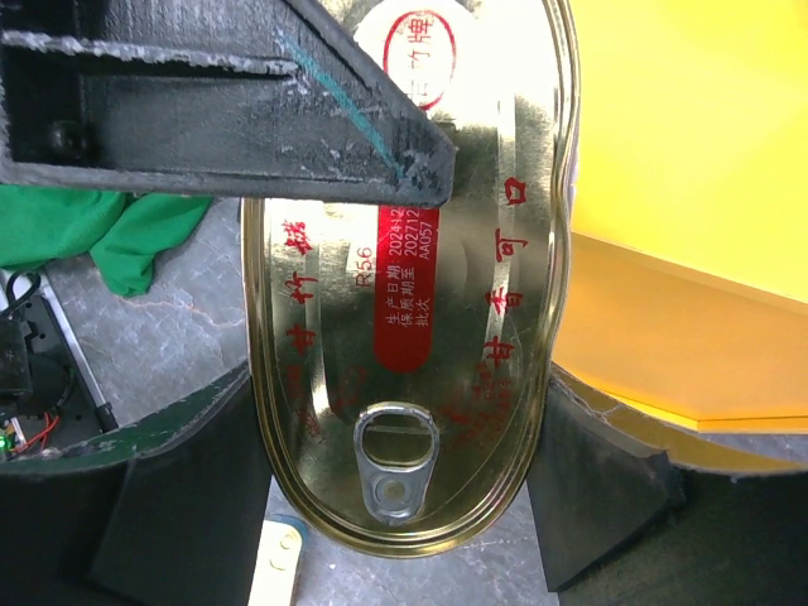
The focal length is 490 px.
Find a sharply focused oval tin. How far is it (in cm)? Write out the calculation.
Location: (405, 322)
Endpoints: (245, 263), (565, 284)
Size in pixels = √((565 - 245)² + (284 - 263)²) = 321 px
Physical size ≈ 6.7 cm
Distance = focal length · physical size / size in pixels = 490 · 6.7 / 321 = 10.2 cm
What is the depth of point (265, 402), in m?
0.112
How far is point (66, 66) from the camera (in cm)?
8.5
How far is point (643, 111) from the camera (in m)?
0.217
